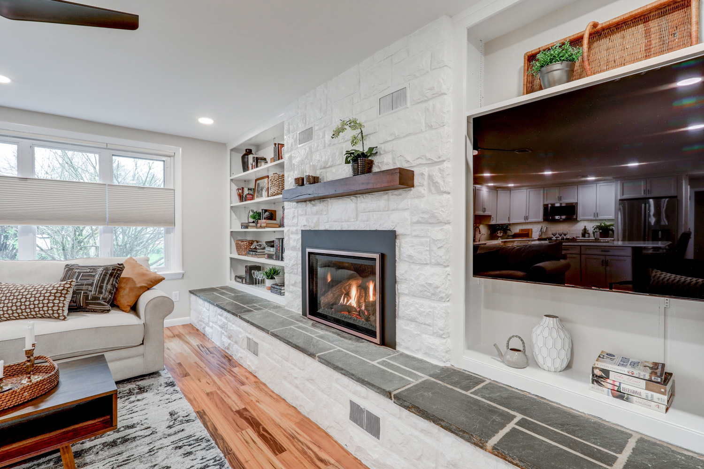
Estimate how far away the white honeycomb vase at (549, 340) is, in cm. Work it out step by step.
Endpoints: (551, 314), (551, 371)
Actual span ≈ 27.4 cm
Span in pixels = 371 - 314 = 57 px
Focal length ≈ 330 px
Distance from the camera = focal length · actual span / span in pixels = 330 · 27.4 / 57 = 158.6 cm
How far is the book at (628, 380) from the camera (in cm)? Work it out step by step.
Endpoints: (591, 373), (673, 379)
Actual span ≈ 32.8 cm
Span in pixels = √((673 - 591)² + (379 - 373)²) = 82 px
Distance from the camera = focal length · actual span / span in pixels = 330 · 32.8 / 82 = 132.0 cm
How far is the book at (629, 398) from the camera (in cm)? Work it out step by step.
Endpoints: (589, 389), (668, 408)
Actual span ≈ 32.9 cm
Span in pixels = √((668 - 589)² + (408 - 389)²) = 81 px
Distance from the camera = focal length · actual span / span in pixels = 330 · 32.9 / 81 = 134.0 cm
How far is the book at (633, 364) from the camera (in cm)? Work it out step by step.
Endpoints: (596, 359), (664, 373)
Actual span ≈ 28.9 cm
Span in pixels = √((664 - 596)² + (373 - 359)²) = 69 px
Distance from the camera = focal length · actual span / span in pixels = 330 · 28.9 / 69 = 138.2 cm
